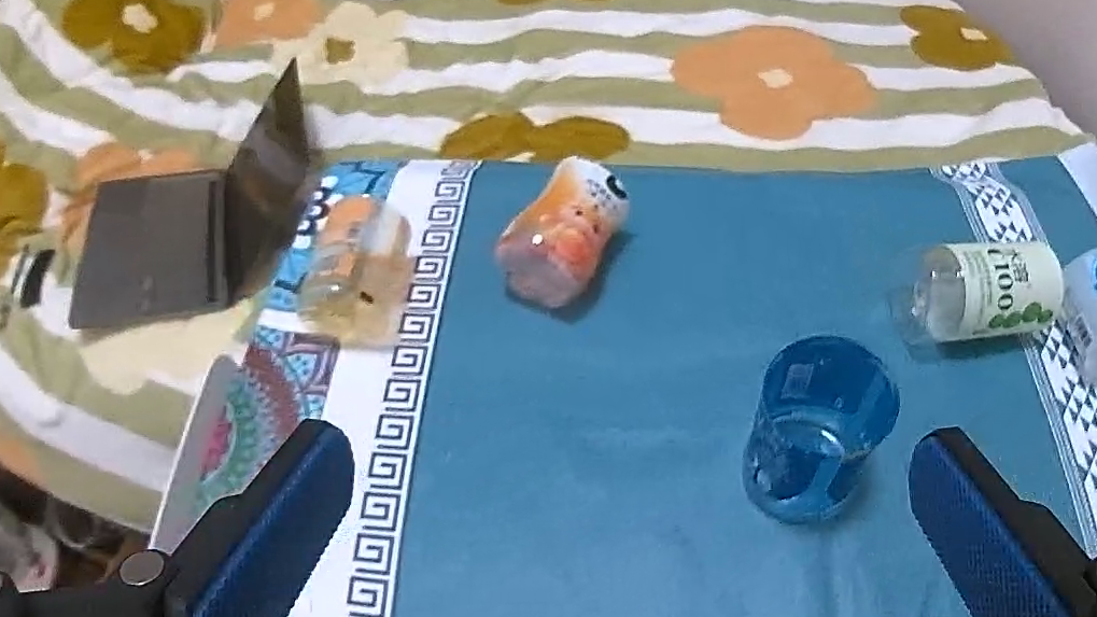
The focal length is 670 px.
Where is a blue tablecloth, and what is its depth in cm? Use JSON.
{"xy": [598, 506], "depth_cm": 32.7}
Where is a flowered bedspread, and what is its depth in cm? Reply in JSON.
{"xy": [533, 54], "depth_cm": 95.1}
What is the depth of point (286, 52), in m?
0.97
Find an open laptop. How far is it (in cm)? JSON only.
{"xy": [199, 226], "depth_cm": 71.9}
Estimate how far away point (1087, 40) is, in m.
0.94
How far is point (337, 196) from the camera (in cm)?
48.0
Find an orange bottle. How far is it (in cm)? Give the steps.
Position in the image: (565, 242)
Edge pixels: (520, 298), (606, 168)
Size in pixels = √((606 − 520)² + (298 − 168)²) = 156 px
Real size ≈ 9.8 cm
Depth = focal length × real size ÷ size in pixels = 670 × 9.8 ÷ 156 = 42.1 cm
